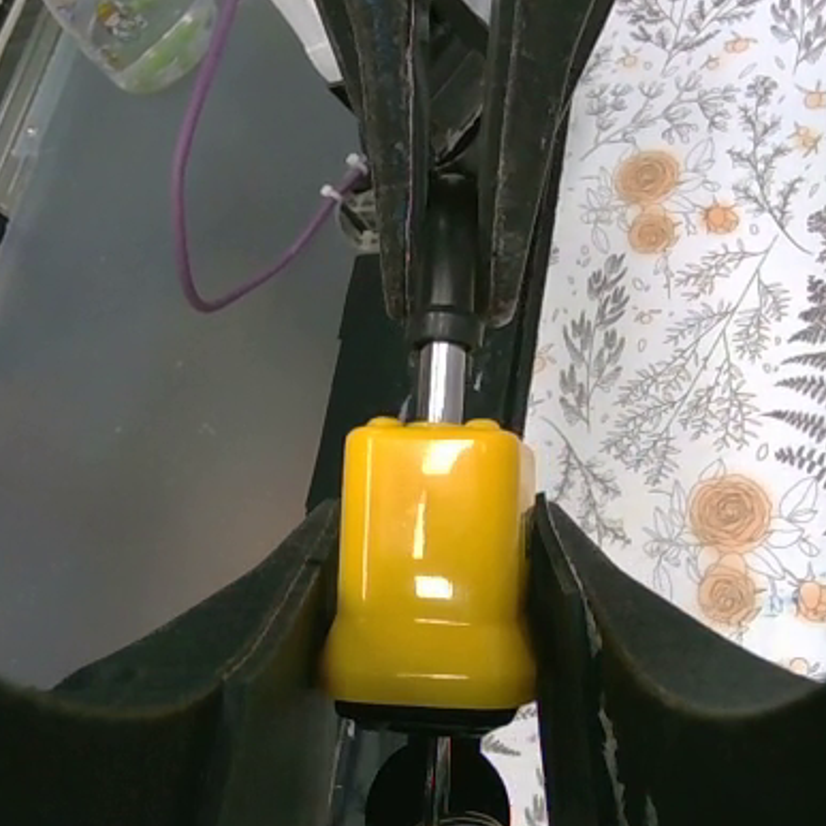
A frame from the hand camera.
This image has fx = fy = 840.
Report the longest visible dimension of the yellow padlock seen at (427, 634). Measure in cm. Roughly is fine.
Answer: 3 centimeters.
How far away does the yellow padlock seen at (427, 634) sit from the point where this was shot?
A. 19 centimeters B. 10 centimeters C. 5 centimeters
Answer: B
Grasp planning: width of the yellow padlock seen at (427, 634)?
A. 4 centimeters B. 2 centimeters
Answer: B
